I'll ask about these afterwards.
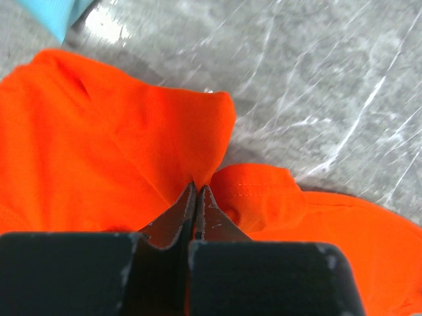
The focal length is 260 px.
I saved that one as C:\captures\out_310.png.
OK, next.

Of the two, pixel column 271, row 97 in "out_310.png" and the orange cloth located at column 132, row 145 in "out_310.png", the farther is pixel column 271, row 97 in "out_310.png".
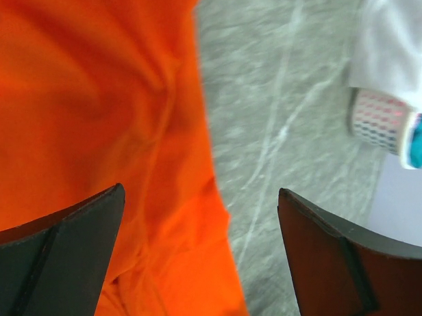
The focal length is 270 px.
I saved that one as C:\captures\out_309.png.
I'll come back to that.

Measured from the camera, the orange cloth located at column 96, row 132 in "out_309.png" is 0.168 m away.
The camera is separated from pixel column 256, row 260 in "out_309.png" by 0.361 m.
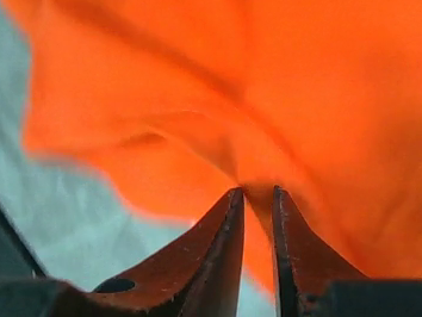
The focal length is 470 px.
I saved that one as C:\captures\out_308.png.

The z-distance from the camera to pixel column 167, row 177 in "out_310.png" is 0.169 m.
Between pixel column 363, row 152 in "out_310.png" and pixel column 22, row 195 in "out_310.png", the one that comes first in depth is pixel column 22, row 195 in "out_310.png".
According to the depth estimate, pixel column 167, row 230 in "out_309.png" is 0.227 m from the camera.
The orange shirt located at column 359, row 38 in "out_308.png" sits 0.132 m from the camera.
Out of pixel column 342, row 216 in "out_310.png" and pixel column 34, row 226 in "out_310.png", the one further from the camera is pixel column 342, row 216 in "out_310.png".
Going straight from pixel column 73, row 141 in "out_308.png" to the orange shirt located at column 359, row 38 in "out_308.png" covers 0.094 m.
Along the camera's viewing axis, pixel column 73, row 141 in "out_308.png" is 0.154 m out.
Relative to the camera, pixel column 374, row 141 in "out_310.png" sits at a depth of 0.266 m.
